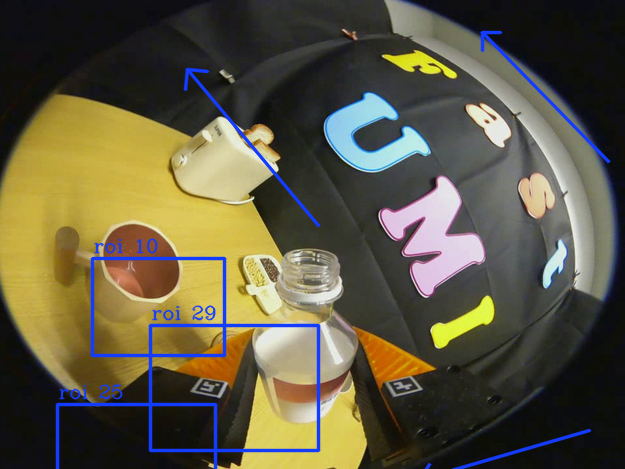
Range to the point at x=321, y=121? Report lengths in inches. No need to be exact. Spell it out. Twenty-five inches
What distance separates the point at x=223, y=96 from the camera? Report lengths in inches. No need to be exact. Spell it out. Twenty-eight inches
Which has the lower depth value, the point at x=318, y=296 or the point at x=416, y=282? The point at x=318, y=296
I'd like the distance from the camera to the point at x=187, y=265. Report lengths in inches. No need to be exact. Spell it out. Twelve inches
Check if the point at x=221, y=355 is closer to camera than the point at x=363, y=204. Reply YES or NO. YES
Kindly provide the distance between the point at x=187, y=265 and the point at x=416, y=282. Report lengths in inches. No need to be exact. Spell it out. Twenty-four inches
